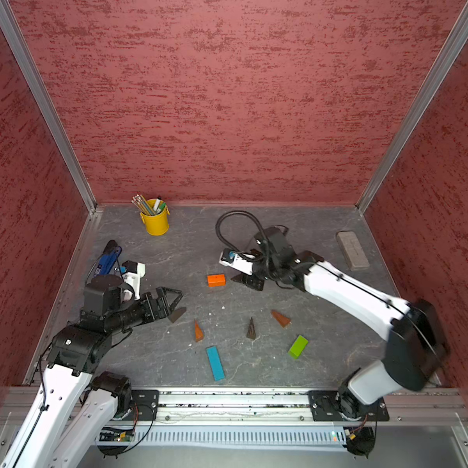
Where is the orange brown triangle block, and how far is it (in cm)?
(199, 334), 85.4 cm
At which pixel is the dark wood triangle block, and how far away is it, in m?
(251, 334), 0.856 m
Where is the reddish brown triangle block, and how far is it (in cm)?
(283, 321), 89.2 cm
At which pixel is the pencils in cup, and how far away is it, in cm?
(138, 200), 100.4 cm
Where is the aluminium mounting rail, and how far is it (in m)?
(426, 408), 0.778 m
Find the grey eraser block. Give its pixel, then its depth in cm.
(356, 258), 103.0 cm
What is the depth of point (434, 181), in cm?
86.9
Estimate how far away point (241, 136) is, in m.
0.99
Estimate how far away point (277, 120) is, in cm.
95.0
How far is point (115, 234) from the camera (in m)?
1.13
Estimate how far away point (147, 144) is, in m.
1.02
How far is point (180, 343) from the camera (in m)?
0.86
